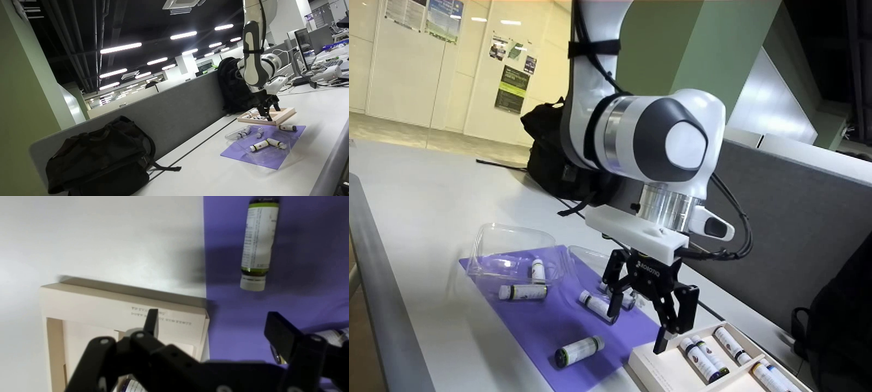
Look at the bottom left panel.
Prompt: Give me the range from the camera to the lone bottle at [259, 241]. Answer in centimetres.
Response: 16.9

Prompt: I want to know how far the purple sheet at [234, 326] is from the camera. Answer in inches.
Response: 8.7

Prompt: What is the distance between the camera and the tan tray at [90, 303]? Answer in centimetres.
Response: 20.9

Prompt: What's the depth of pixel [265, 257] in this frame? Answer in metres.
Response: 0.174

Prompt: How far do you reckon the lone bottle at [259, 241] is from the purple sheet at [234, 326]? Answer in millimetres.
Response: 96

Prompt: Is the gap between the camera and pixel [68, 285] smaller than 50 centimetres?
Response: Yep

